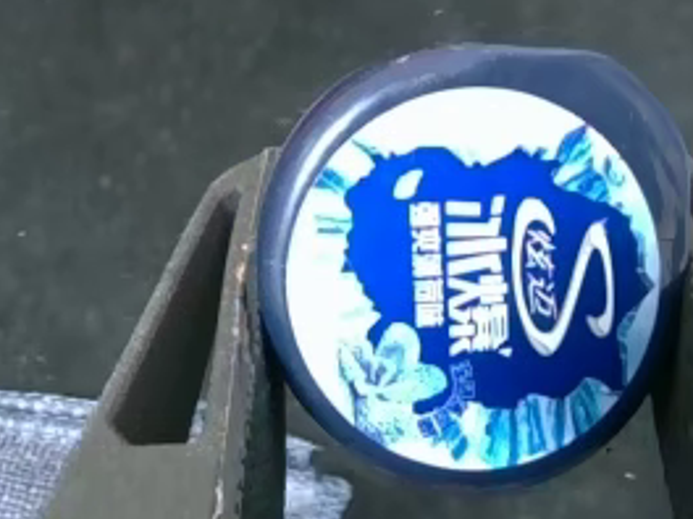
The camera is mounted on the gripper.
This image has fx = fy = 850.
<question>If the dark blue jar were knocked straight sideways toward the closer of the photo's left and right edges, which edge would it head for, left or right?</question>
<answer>Right</answer>
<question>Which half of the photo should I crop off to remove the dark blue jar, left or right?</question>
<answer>Right</answer>
